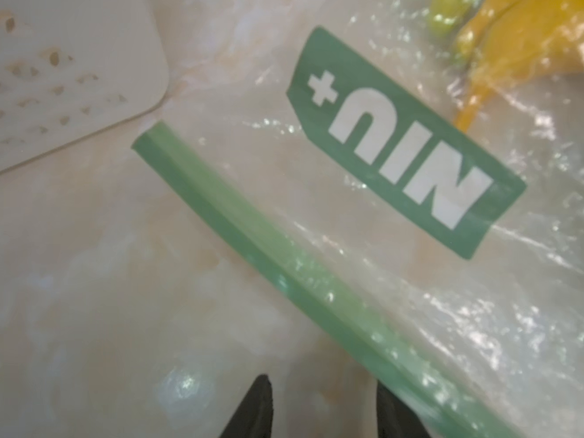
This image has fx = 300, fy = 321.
how much left or right till im lined up with the white basket at x=36, y=62
A. 89 millimetres to the right B. 89 millimetres to the left
-> B. 89 millimetres to the left
Give the along-axis distance from the fingertip plane to the white basket at x=36, y=62.
A. 22 millimetres B. 40 millimetres
-> B. 40 millimetres
